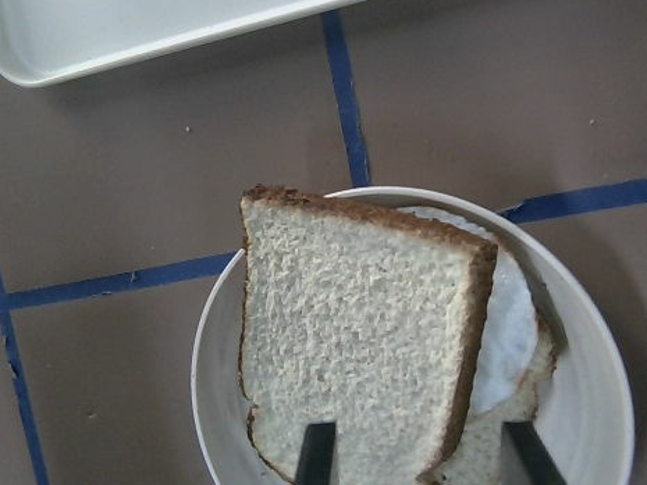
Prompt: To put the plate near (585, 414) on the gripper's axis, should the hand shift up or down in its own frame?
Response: down

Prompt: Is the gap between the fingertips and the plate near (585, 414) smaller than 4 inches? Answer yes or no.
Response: no

